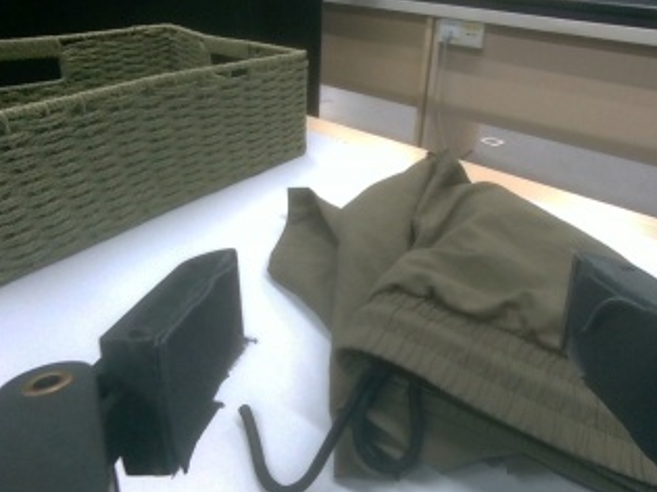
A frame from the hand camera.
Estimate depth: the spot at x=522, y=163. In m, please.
2.221 meters
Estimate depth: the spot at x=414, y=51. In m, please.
1.658 meters
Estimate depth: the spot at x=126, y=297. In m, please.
0.336 meters
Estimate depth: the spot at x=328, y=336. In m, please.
0.300 meters
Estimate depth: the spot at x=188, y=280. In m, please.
0.082 meters
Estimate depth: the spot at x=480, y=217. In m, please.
0.296 meters
